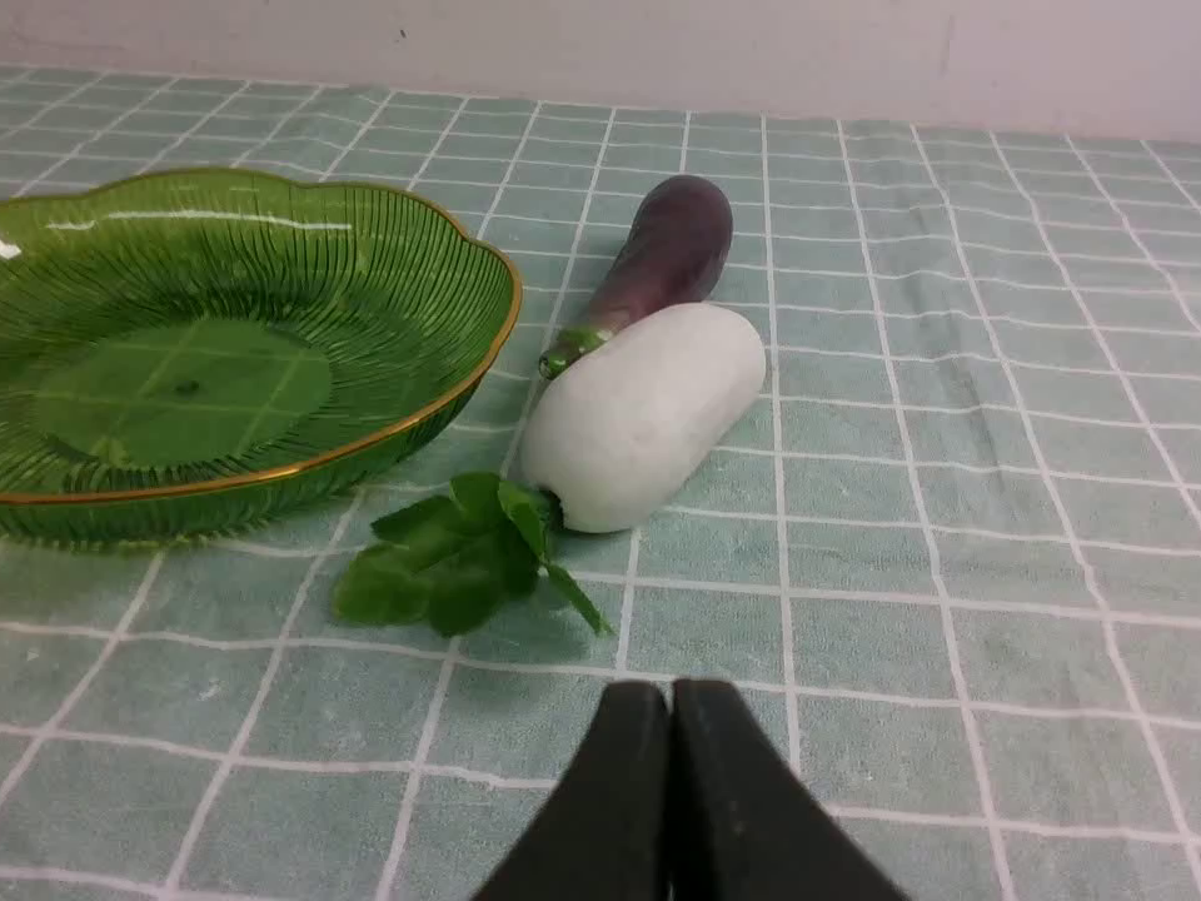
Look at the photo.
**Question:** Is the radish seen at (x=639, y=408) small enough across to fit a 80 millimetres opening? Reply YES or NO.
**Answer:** YES

